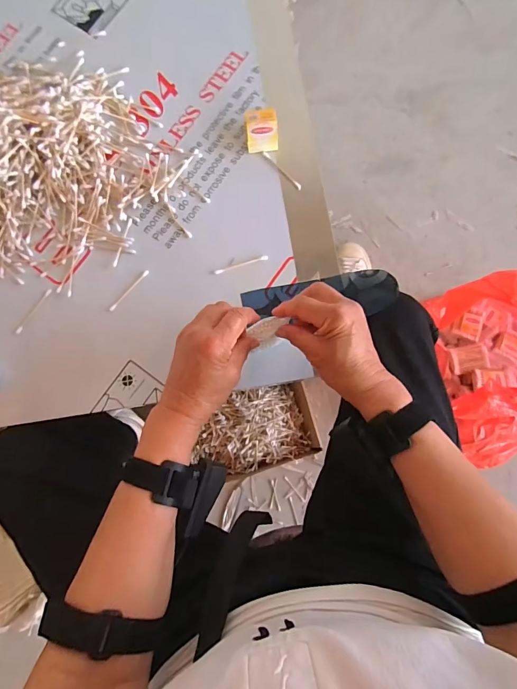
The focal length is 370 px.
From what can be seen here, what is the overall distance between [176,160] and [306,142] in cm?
17.9

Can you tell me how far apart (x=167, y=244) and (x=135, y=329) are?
0.399 feet

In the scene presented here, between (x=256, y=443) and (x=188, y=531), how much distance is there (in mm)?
485

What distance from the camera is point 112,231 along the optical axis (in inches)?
19.39

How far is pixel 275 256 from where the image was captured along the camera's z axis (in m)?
0.486

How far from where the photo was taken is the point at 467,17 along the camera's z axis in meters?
1.012

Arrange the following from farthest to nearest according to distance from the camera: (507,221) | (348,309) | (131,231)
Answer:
(507,221) → (131,231) → (348,309)

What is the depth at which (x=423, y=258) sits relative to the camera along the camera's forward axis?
3.093 ft

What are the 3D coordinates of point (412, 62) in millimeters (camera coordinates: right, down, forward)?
(413, -760, 999)

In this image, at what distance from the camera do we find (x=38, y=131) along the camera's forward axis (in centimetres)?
47.3

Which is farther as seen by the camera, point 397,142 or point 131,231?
point 397,142

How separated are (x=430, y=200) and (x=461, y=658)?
100.2 cm

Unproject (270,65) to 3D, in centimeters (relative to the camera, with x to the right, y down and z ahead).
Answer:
(1.8, -39.6, 52.6)

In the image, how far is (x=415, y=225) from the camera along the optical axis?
3.136 feet

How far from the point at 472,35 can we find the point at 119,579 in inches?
55.77

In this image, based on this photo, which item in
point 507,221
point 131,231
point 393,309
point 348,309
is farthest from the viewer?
point 507,221

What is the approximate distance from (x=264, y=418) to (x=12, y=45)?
76.7 cm

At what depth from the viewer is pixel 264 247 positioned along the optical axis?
488mm

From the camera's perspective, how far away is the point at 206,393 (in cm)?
33.7

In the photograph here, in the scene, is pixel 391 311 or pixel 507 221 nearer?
pixel 391 311

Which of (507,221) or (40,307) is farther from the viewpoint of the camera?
(507,221)

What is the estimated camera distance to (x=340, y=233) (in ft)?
3.128

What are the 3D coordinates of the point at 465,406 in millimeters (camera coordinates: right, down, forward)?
(360, 107, 646)
